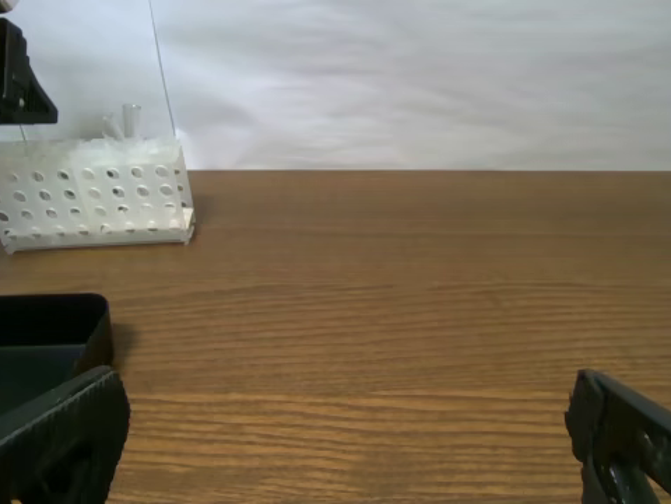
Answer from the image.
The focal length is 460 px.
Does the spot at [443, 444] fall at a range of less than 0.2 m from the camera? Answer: No
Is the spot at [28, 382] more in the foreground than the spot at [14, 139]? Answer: Yes
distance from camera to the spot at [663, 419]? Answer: Roughly 0.073 m
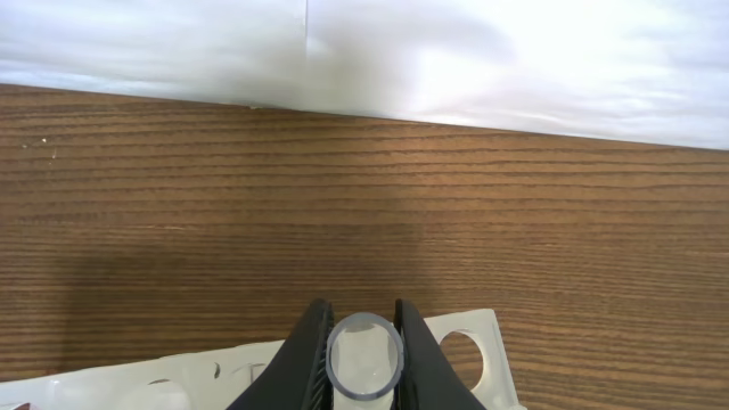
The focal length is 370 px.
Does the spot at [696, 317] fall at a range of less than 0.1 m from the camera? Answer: No
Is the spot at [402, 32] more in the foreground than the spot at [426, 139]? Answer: Yes
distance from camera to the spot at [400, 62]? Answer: Roughly 0.219 m
